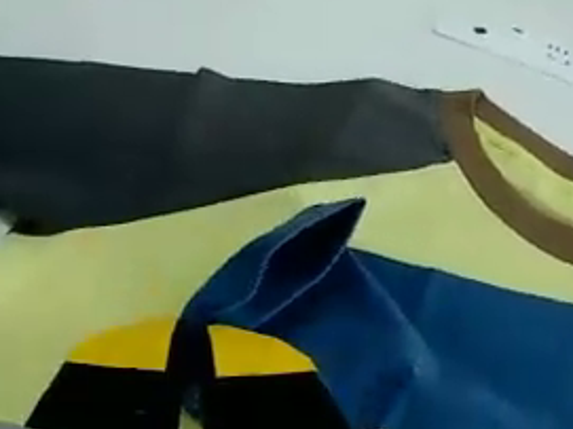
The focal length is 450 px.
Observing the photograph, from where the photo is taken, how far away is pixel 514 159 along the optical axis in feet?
0.609

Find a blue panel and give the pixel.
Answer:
[535,375]

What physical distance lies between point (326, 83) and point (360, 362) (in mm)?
140

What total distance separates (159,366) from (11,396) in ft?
0.246

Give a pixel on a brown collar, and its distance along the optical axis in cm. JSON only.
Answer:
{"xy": [535, 195], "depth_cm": 17.3}

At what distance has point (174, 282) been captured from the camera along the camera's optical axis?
14.7 centimetres

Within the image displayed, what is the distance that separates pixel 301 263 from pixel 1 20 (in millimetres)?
316

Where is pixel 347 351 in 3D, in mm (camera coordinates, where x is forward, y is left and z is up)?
(132, -20, -42)

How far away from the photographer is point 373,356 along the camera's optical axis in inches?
5.13

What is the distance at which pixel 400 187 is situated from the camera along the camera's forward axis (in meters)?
0.176

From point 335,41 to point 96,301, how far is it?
195mm

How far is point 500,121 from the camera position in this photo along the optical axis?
20.1 cm

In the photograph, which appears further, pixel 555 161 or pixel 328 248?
pixel 555 161

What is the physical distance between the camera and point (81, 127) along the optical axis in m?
0.194

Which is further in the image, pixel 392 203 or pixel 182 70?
pixel 182 70

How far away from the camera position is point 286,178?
17.6 cm

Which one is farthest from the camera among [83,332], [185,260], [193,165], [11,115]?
[11,115]

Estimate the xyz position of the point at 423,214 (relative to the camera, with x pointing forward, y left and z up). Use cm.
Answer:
(16.8, -5.3, -0.2)

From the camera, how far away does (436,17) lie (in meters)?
0.272
